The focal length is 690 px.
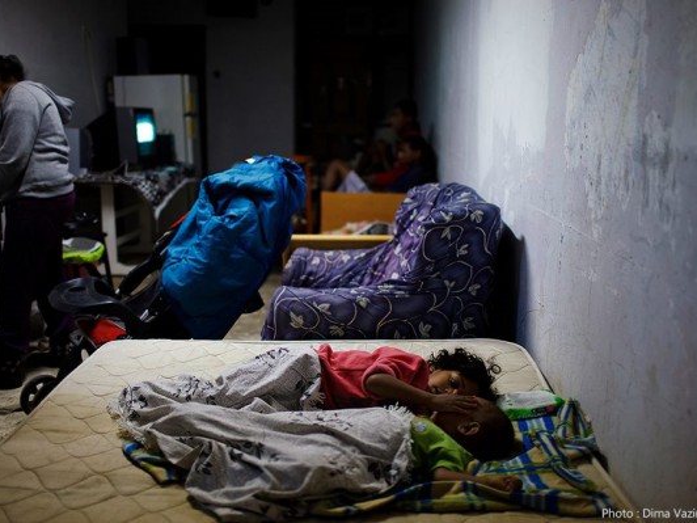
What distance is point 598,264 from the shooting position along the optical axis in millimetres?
1774

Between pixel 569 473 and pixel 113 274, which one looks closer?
pixel 569 473

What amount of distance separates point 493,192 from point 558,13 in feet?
3.75

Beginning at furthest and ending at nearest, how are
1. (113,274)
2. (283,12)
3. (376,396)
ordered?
(283,12) > (113,274) > (376,396)

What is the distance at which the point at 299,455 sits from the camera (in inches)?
59.2

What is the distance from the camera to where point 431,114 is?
5.57 metres

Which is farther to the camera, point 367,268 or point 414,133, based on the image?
point 414,133

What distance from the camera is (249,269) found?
2.83m

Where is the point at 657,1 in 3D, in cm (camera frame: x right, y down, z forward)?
(64, -54, 144)

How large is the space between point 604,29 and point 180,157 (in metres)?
4.89

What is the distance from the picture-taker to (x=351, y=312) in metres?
2.63

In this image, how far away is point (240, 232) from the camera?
2.79m

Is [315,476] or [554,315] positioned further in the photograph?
[554,315]

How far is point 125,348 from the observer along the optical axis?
2.39 meters

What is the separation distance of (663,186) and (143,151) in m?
4.74

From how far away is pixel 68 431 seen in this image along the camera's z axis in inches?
71.7

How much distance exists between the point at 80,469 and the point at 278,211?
1499 millimetres

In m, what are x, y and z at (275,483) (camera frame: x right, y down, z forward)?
(-0.15, 0.46, 1.45)

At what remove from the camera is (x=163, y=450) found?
1.62 m

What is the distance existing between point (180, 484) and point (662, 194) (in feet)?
4.01

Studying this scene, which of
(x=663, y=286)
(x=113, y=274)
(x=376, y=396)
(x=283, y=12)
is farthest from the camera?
(x=283, y=12)

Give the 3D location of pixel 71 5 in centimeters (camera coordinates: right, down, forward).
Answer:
(-221, -204, 553)

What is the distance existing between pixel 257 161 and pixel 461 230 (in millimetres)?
1003
